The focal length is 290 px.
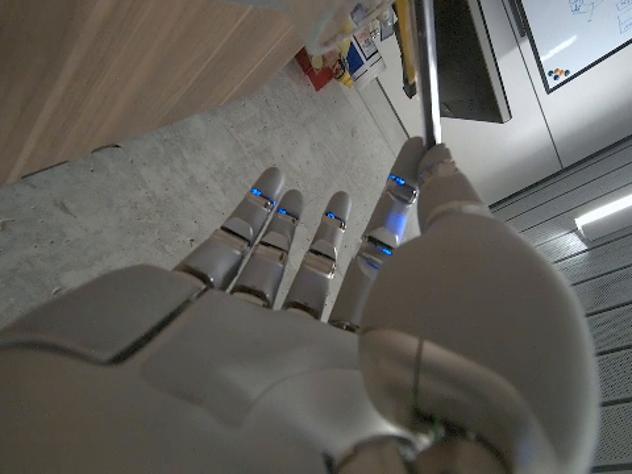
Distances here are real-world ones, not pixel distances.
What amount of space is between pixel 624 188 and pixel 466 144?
103.5 cm

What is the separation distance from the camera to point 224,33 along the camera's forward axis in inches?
13.38

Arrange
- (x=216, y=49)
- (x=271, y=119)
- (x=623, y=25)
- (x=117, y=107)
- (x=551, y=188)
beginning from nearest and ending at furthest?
(x=117, y=107) → (x=216, y=49) → (x=271, y=119) → (x=623, y=25) → (x=551, y=188)

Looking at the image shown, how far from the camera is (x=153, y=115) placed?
1.295 feet

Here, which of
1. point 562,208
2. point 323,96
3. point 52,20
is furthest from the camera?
point 562,208

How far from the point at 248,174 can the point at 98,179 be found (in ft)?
0.806

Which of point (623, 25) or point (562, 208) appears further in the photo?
point (562, 208)

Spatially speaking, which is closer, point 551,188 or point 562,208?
point 562,208

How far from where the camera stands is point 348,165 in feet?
3.302

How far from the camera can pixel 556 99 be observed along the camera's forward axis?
189.9cm

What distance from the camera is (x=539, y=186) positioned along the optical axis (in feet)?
7.074

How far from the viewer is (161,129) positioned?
0.468 metres

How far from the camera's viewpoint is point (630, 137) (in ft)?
6.106

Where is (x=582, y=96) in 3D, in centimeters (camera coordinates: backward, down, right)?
(-184.4, -90.7, 186.4)

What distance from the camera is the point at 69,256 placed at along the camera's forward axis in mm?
317

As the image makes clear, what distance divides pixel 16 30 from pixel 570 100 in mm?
2712

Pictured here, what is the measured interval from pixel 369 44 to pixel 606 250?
1665mm

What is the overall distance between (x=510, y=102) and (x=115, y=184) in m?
2.470

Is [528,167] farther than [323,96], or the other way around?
[528,167]

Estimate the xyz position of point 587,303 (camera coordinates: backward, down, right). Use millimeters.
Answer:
(-1306, 310, 1372)

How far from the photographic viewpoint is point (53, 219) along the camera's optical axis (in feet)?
1.055

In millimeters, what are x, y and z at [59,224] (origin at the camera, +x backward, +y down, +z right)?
(-323, -11, -250)

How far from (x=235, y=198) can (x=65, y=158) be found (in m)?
0.224
